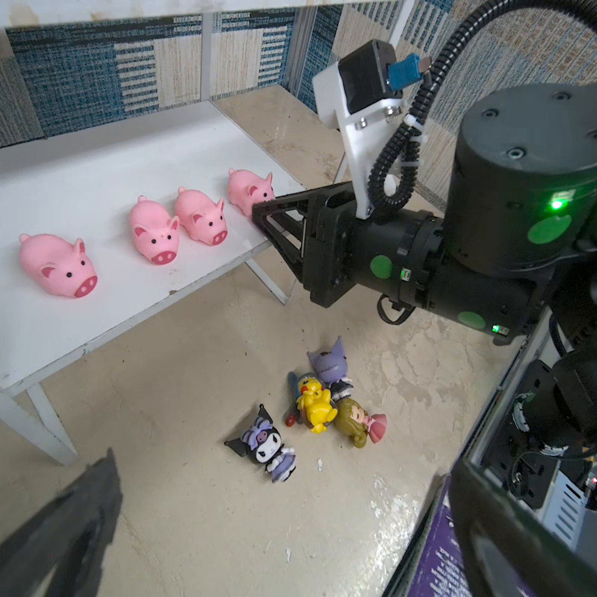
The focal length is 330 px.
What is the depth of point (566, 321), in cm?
18.6
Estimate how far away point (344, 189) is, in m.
0.23
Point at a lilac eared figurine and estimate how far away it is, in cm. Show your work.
Pixel: (259, 442)
Edges: (249, 429), (293, 471)
Size in the image = √((293 - 249)² + (471 - 429)²) = 61 px
True size ≈ 5.7 cm
Distance from the camera = focal length · true size / size in the image = 330 · 5.7 / 61 = 30.8 cm
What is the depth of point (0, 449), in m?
0.30
